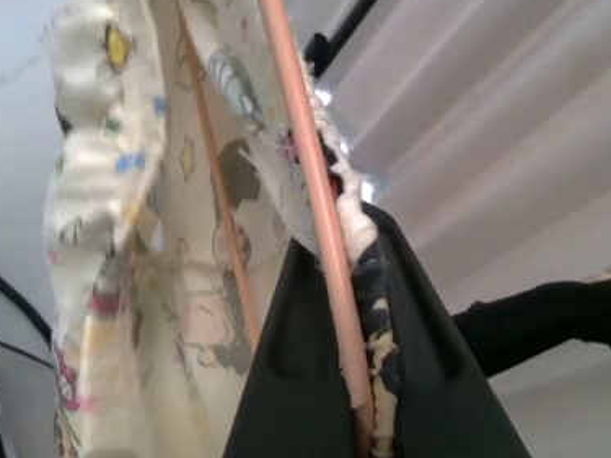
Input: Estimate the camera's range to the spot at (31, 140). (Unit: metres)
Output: 1.29
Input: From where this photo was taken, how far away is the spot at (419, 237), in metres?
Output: 1.54
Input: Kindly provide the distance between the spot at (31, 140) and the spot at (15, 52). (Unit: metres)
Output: 0.27
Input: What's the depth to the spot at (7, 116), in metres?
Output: 1.28
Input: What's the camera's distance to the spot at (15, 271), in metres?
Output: 1.14
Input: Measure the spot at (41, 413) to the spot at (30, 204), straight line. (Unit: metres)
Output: 0.57
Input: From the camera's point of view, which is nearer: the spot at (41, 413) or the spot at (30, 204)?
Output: spot at (41, 413)
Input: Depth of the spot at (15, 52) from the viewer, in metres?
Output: 1.37
